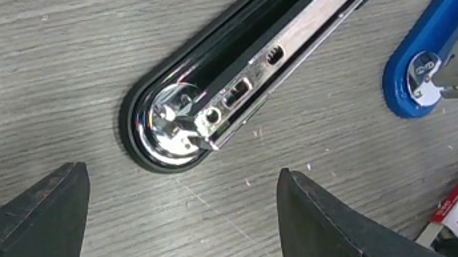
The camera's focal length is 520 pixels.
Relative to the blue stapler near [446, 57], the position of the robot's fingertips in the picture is lower.
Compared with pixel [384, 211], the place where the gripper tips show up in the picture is higher.
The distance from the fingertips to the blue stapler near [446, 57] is 18 centimetres.
